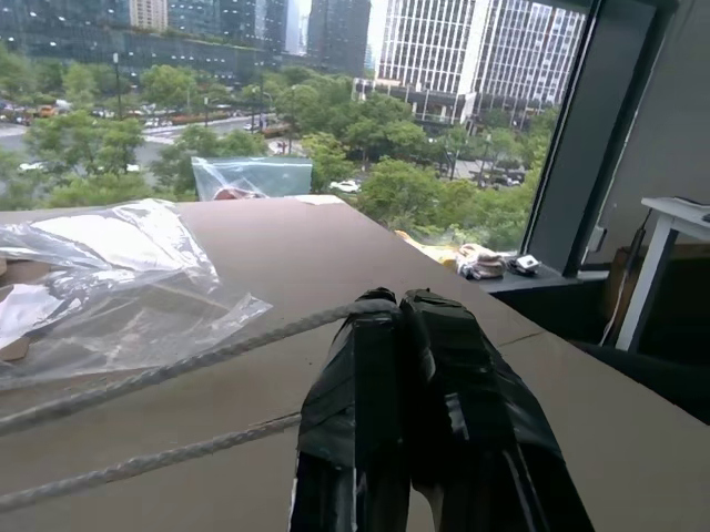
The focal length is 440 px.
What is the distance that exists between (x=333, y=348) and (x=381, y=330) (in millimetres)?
13

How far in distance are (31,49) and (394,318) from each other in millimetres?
1231

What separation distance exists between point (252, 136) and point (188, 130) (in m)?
0.17

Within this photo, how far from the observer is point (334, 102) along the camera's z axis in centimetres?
128.9

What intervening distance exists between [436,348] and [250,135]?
4.129 ft

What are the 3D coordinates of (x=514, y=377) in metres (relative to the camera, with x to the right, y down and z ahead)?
(0.026, 0.017, 0.068)

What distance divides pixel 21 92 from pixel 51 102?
0.187 feet

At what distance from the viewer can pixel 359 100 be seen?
1.32 m

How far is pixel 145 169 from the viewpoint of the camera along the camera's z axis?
3.732 ft

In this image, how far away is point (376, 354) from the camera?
6.9 cm

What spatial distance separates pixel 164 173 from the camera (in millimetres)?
1163

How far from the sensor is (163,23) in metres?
1.05

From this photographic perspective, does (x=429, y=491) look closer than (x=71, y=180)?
Yes

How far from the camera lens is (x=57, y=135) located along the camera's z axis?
3.385 feet

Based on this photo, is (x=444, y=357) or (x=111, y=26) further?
(x=111, y=26)

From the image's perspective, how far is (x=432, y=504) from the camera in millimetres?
66

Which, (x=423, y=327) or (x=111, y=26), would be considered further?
(x=111, y=26)

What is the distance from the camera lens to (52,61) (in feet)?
3.23

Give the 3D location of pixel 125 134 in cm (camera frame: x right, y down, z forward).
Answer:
(-55.8, -33.2, 109.5)

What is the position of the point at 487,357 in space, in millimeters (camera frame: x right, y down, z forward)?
(22, 15, 70)

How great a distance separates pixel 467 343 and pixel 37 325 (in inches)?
13.08
